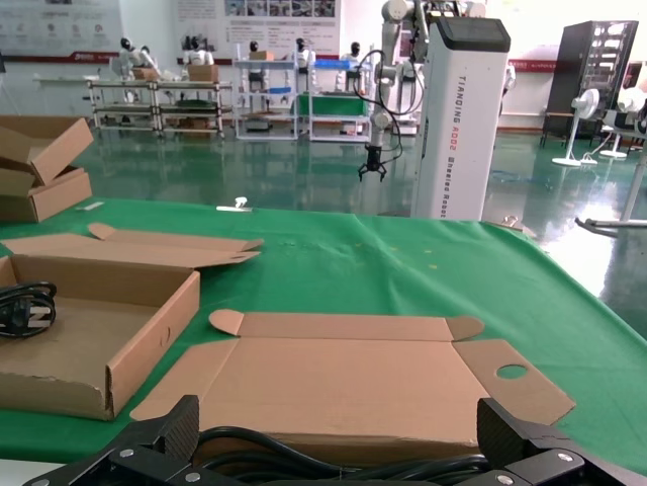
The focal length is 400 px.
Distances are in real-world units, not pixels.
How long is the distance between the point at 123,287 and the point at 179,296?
11.5cm

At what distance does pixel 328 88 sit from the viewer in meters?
4.349

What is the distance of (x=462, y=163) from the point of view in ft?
4.933

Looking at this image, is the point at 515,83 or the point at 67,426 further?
the point at 515,83

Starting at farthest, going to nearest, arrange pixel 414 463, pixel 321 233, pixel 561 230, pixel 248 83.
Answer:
pixel 248 83 → pixel 561 230 → pixel 321 233 → pixel 414 463

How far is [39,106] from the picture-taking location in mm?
4893

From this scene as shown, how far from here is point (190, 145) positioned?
163.09 inches

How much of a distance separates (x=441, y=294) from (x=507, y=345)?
0.139 meters

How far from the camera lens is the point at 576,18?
14.097ft

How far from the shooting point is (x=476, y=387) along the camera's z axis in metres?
0.317

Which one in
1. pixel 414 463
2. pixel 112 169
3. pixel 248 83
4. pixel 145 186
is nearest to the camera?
pixel 414 463

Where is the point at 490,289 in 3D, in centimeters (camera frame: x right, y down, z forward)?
(22.4, 6.0, 53.4)

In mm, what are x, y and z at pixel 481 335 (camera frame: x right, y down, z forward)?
(168, 98, 425)

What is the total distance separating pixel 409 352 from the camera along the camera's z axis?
1.261ft

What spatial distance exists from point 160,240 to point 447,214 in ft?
3.939

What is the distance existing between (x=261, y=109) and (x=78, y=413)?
15.278ft

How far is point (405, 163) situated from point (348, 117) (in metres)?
0.890

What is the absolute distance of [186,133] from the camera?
4678 mm

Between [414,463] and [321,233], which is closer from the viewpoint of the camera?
[414,463]

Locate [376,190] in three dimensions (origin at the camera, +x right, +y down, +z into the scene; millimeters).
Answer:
(376, -394, 2918)

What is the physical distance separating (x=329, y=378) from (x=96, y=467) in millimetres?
262

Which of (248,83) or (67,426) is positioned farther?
(248,83)

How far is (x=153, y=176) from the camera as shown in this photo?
305.7 centimetres
